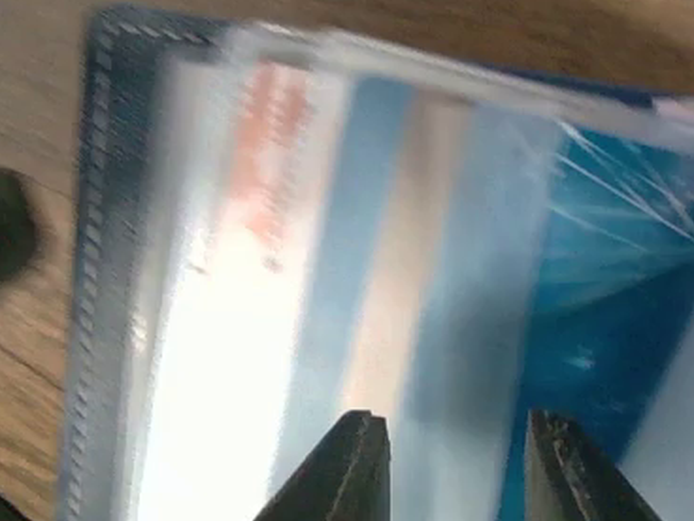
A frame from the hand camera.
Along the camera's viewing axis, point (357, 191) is 10.4 centimeters out.
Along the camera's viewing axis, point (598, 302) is 9.8 centimeters out.
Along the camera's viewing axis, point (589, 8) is 11.2 centimeters out.
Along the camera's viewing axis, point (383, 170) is 10.2 centimeters out.
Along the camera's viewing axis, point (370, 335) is 10.8 centimeters out.
